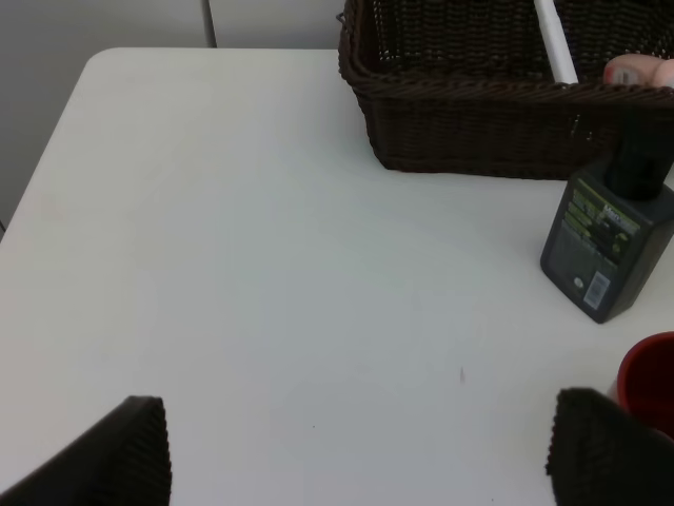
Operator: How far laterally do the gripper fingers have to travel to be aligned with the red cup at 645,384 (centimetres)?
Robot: right 17.0
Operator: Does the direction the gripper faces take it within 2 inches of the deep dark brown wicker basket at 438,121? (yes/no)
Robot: no
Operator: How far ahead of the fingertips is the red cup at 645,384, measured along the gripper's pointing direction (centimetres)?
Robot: 20.7
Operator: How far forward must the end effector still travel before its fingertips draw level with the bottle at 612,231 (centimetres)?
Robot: 27.1
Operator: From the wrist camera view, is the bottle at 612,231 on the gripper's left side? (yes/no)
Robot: no
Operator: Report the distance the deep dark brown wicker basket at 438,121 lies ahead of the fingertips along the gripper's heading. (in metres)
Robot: 0.397
